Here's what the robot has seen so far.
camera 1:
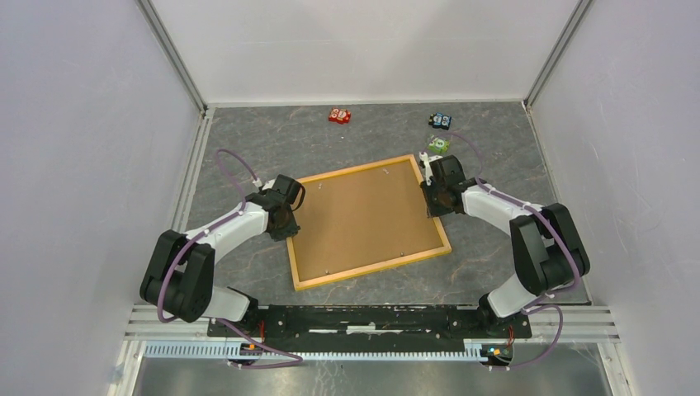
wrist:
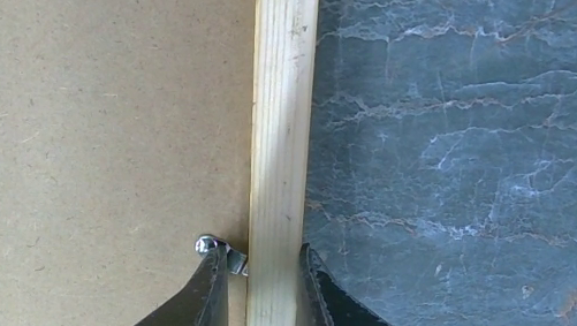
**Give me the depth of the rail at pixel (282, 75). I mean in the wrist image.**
I'd estimate 12.6 cm.

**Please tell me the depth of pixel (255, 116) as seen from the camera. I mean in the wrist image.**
Estimated at 13.0 cm.

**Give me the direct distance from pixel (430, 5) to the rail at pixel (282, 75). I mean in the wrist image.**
Close to 4.9 cm.

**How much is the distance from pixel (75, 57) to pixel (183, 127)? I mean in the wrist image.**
I get 3.3 cm.

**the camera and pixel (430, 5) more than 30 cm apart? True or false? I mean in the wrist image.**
False.

